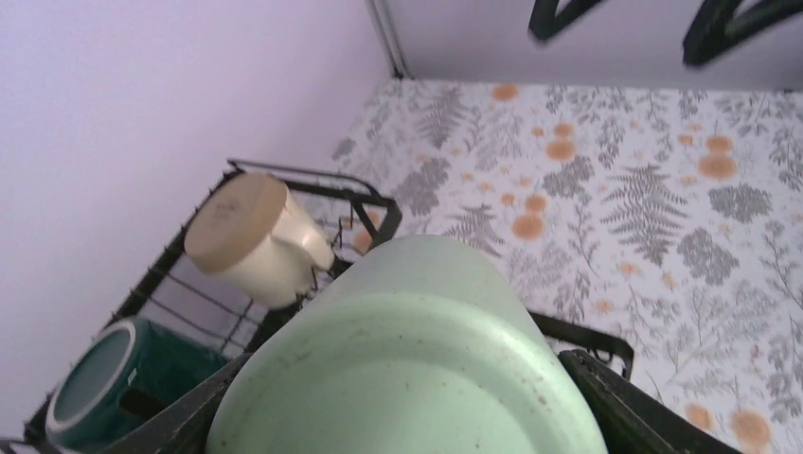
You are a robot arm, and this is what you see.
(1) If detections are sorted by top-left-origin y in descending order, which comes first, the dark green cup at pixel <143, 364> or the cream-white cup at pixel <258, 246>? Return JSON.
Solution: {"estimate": "the dark green cup"}
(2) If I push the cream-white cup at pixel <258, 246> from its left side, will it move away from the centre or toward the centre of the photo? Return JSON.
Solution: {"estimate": "toward the centre"}
